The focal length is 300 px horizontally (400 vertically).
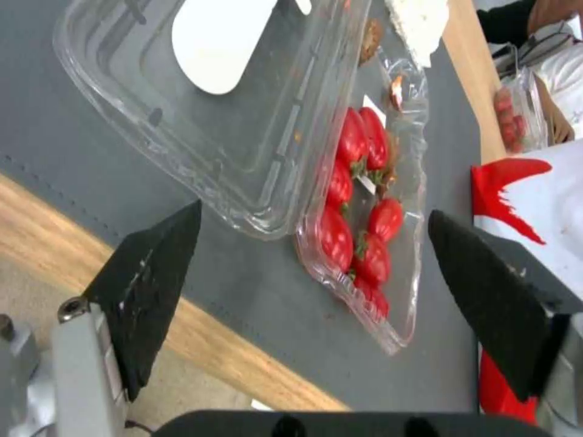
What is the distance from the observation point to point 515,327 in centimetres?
8.2

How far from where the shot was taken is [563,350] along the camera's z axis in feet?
0.231

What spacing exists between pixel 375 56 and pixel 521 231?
0.222m

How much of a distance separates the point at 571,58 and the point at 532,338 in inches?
83.99

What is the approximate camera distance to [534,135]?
56.5 cm

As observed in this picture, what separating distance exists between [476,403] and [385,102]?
24.6 centimetres

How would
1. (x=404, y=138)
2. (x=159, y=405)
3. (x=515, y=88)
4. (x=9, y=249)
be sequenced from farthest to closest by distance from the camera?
(x=515, y=88), (x=404, y=138), (x=159, y=405), (x=9, y=249)

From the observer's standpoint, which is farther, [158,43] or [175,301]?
[158,43]

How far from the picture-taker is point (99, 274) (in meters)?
0.081

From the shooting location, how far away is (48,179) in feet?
0.322

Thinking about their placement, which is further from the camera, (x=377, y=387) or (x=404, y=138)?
(x=404, y=138)

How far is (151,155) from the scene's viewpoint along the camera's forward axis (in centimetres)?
12.2

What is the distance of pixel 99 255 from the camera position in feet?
0.345

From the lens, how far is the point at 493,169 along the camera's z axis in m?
0.391

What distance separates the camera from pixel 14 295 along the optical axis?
9.0 centimetres

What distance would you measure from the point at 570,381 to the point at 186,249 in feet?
0.377

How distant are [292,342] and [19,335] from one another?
0.111 m

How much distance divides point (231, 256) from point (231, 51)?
0.079 metres

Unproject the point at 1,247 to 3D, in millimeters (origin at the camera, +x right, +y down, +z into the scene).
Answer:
(-88, 7, 89)

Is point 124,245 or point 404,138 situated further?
point 404,138

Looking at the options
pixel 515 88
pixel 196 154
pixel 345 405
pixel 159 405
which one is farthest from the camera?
pixel 515 88

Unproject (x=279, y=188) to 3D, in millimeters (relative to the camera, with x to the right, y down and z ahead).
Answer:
(-6, -13, 165)

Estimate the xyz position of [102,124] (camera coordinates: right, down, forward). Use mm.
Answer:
(-72, -27, 111)
